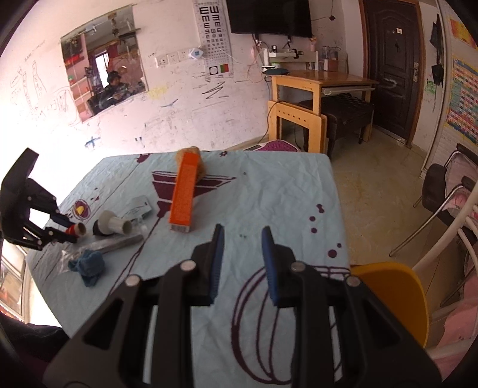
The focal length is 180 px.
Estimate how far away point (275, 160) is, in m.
0.298
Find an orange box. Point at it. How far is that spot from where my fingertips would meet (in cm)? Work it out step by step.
Where the fingertips would meet: at (243, 239), depth ≈ 12.9 cm
Orange box: at (181, 206), depth ≈ 20.5 cm
Forward = object depth − fingertip depth = 20.5 − 12.9 = 7.6 cm
Right of the fingertips ≈ -7.1 cm
Down from the fingertips ≈ -1.5 cm
Total distance = √(forward² + right² + down²) = √(7.6² + (-7.1)² + (-1.5)²) = 10.5 cm
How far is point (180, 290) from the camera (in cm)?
6.3
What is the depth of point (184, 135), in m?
1.443
